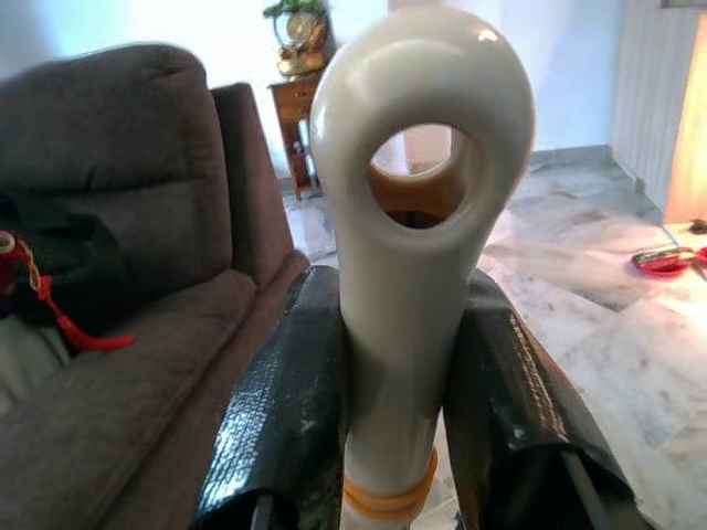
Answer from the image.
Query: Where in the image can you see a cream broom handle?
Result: <409, 254>
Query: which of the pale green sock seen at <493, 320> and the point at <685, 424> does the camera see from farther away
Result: I don't see any pale green sock in this image.
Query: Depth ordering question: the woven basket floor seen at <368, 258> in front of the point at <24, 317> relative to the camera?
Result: I can't find the woven basket floor in this picture.
